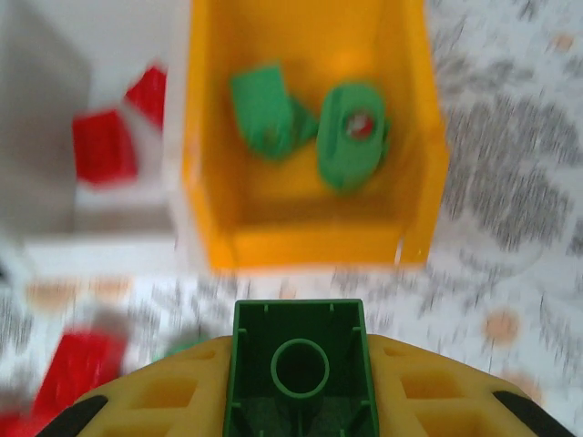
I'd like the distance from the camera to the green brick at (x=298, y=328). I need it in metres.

0.089 m

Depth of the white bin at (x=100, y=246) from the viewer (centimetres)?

19.6 cm

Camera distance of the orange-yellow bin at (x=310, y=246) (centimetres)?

18.9 cm

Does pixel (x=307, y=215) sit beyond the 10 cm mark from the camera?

yes

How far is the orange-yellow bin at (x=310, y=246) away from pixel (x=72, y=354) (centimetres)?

15.4 cm

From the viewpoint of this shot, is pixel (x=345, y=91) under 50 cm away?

yes

